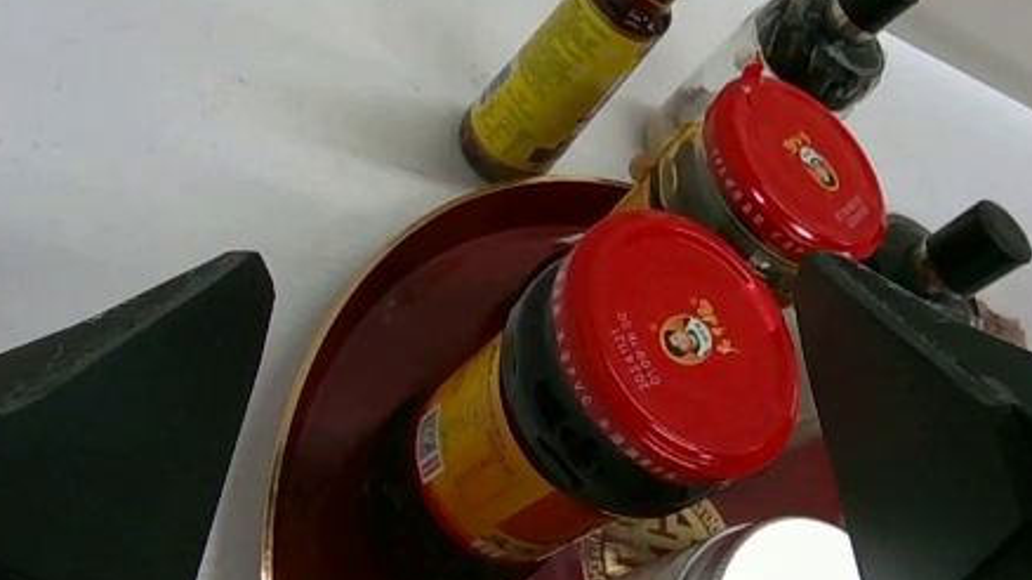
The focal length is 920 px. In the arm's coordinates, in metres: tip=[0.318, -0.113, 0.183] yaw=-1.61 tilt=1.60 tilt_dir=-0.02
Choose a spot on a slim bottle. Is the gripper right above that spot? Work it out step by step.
Slim bottle: at (531, 111)
Where the gripper would land: (254, 540)
Error right in the picture ≈ 0.064 m
Error up in the picture ≈ 0.170 m
Picture right, in the arm's axes = (cos(yaw), sin(yaw)) = (cos(-1.61), sin(-1.61)) = (-0.039, -0.999)
Picture up, in the arm's axes = (-sin(yaw), cos(yaw)) = (0.999, -0.039)
Move = error right × picture right + error up × picture up = 0.064 × (-0.039, -0.999) + 0.170 × (0.999, -0.039) = (0.167, -0.071) m
New position = tip + move = (0.318, -0.113) + (0.167, -0.071) = (0.485, -0.184) m
Distance to move = √(0.167² + (-0.071)²) = 0.181 m
Lined up (within 0.02 m)? 0.181 ≥ 0.02, so no
